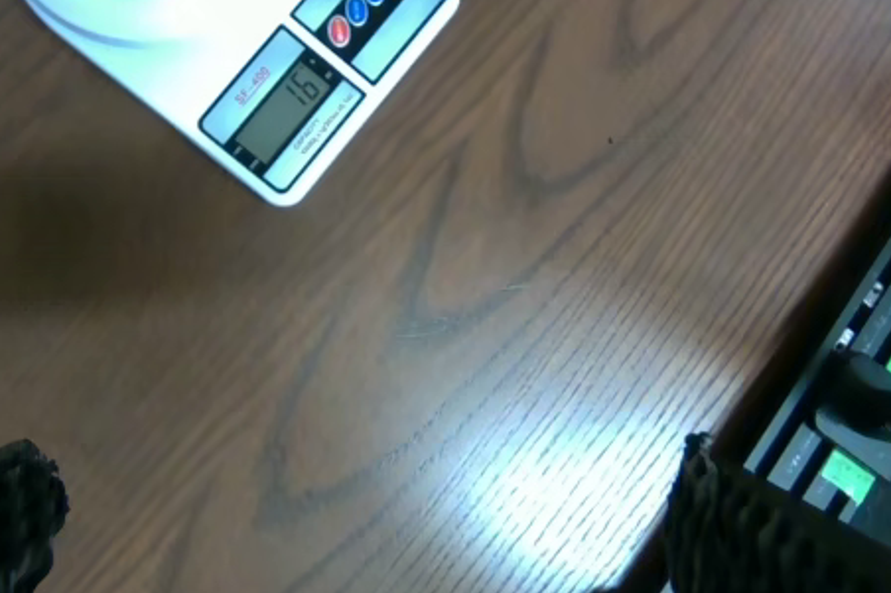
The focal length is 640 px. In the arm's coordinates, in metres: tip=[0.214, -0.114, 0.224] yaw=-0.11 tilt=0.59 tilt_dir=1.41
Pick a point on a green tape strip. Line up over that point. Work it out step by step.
Green tape strip: at (844, 471)
Going straight down, the gripper lands at: (352, 389)
Offset right in the image ≈ 0.250 m
Offset up in the image ≈ -0.040 m
Image right, in the arm's axes = (cos(yaw), sin(yaw)) = (cos(-0.11), sin(-0.11)) = (0.994, -0.110)
Image up, in the arm's axes = (-sin(yaw), cos(yaw)) = (0.110, 0.994)
Move = offset right * image right + offset up * image up = 0.250 * (0.994, -0.110) + (-0.040) * (0.110, 0.994) = (0.244, -0.067) m
Target = tip + move = (0.214, -0.114) + (0.244, -0.067) = (0.458, -0.181) m
Distance to move = sqrt(0.244^2 + (-0.067)^2) = 0.253 m
Lined up before moving (within 0.02 m)? 0.253 >= 0.02, so no
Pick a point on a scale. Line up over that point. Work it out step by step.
Scale: at (267, 48)
Going straight down, the gripper lands at: (352, 389)
Offset right in the image ≈ -0.046 m
Offset up in the image ≈ 0.168 m
Image right, in the arm's axes = (cos(yaw), sin(yaw)) = (cos(-0.11), sin(-0.11)) = (0.994, -0.110)
Image up, in the arm's axes = (-sin(yaw), cos(yaw)) = (0.110, 0.994)
Move = offset right * image right + offset up * image up = -0.046 * (0.994, -0.110) + 0.168 * (0.110, 0.994) = (-0.027, 0.172) m
Target = tip + move = (0.214, -0.114) + (-0.027, 0.172) = (0.187, 0.058) m
Distance to move = sqrt((-0.027)^2 + 0.172^2) = 0.174 m
Lined up before moving (within 0.02 m)? 0.174 >= 0.02, so no
